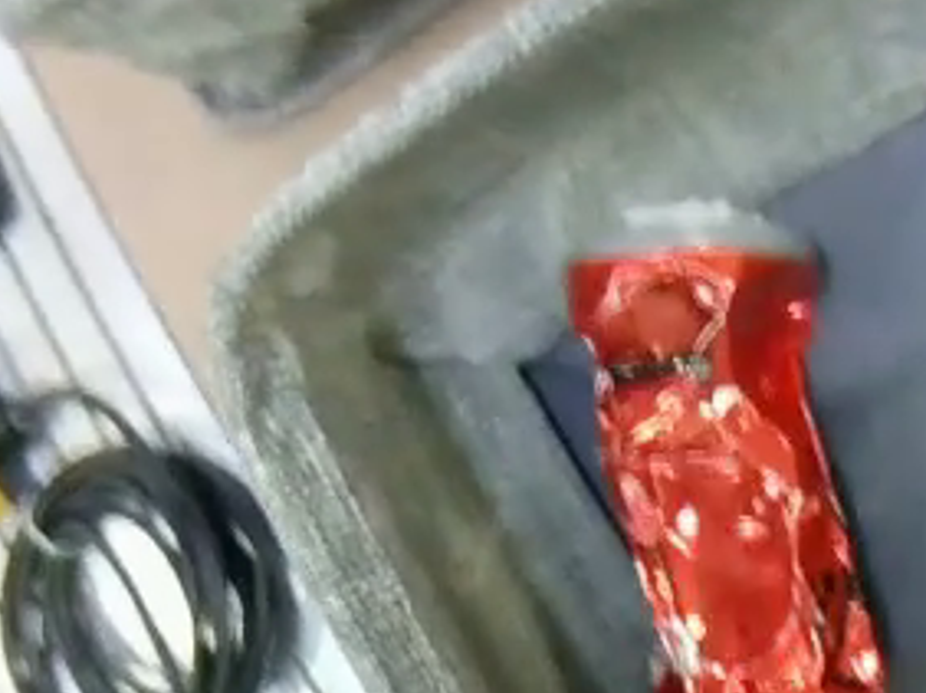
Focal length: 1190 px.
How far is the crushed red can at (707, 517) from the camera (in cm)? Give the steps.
True size ≈ 4.5 cm
Edge pixels: (623, 532), (837, 495)
Apparent size = √((837 − 623)² + (532 − 495)²) = 217 px
Depth = focal length × true size / apparent size = 1190 × 4.5 / 217 = 24.7 cm
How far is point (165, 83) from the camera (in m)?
0.29
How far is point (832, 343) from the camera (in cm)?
26.3
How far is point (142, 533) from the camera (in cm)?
48.9
